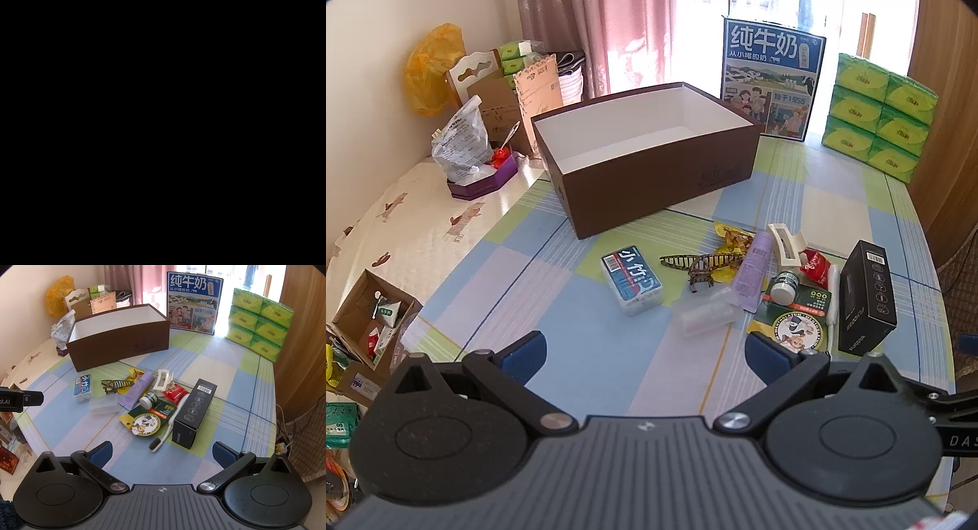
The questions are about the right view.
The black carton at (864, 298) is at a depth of twenty-eight centimetres.
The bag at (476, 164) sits one hundred six centimetres from the camera.
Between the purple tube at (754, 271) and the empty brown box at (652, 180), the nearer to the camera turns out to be the purple tube.
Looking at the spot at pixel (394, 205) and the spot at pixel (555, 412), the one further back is the spot at pixel (394, 205).
